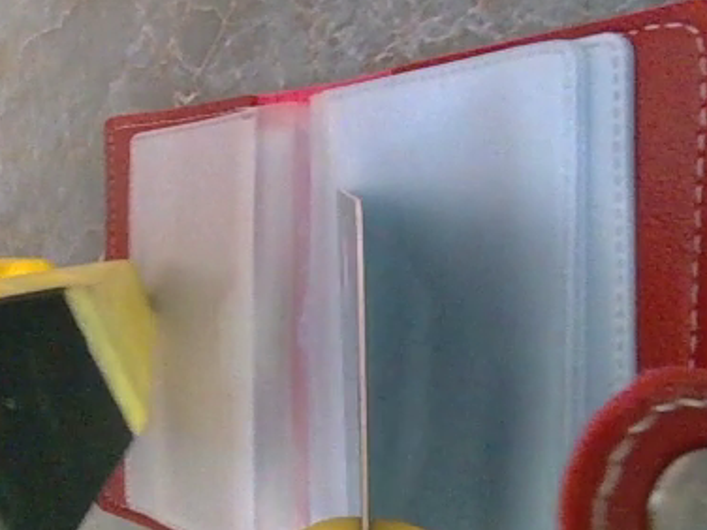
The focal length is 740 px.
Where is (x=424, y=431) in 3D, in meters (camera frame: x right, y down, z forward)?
(0.011, 0.026, 0.114)

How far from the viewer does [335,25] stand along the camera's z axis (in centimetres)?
14.5

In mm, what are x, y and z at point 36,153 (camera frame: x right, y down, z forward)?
(-125, -44, 293)

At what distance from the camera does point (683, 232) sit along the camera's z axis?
0.09m

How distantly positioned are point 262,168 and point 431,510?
7.2cm

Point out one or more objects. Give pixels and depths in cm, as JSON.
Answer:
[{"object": "red card holder", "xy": [687, 155], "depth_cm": 8.5}]

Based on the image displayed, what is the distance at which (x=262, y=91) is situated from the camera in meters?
0.17

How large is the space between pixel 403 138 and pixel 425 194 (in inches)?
0.42

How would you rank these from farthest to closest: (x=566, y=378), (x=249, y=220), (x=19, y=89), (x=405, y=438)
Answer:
(x=19, y=89) > (x=249, y=220) > (x=405, y=438) > (x=566, y=378)

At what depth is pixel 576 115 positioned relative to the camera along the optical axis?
0.09 m

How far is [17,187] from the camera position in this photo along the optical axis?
316mm

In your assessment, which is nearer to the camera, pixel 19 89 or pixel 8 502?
pixel 8 502

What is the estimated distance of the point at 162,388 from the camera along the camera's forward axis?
0.581 feet

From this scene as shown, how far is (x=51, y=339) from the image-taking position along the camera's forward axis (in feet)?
0.46

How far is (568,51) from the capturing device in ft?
0.31

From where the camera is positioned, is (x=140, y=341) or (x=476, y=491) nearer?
(x=476, y=491)

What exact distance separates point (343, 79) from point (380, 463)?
0.07 metres

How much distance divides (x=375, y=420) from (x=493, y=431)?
0.02 m
